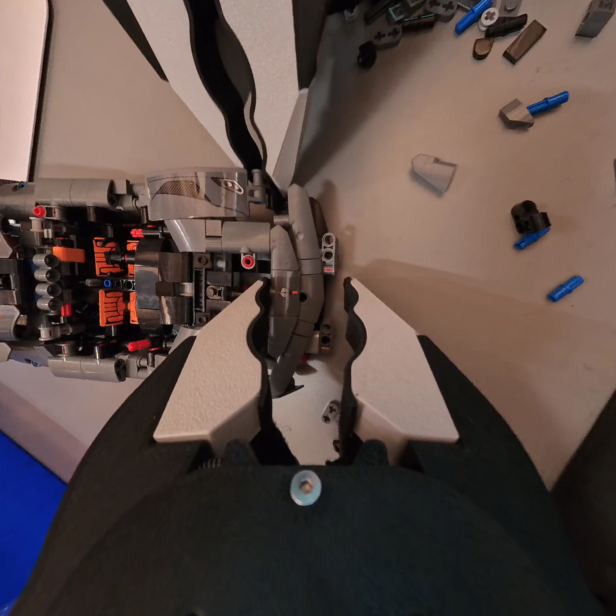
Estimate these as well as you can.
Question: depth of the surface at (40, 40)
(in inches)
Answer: 7.6 in, roughly.

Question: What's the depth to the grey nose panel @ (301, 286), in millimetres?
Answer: I'd say 139 mm.

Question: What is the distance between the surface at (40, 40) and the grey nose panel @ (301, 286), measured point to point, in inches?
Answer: The distance is about 10.9 in.

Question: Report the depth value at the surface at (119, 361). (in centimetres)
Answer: About 16.0 cm.

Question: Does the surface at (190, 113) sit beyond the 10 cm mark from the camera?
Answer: Yep

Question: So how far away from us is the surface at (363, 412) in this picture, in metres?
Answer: Approximately 0.068 m.

